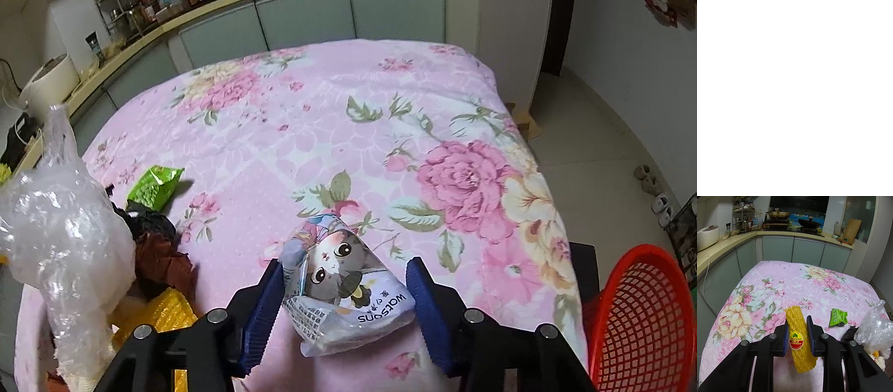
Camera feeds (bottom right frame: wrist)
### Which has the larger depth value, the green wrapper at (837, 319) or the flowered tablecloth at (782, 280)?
flowered tablecloth

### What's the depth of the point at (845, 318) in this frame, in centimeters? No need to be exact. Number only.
22

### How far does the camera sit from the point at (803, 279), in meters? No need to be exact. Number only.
0.35

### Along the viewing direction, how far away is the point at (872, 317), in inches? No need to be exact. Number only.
5

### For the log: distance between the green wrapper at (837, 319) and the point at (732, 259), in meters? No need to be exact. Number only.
0.71

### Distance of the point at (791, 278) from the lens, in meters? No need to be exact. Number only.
0.34

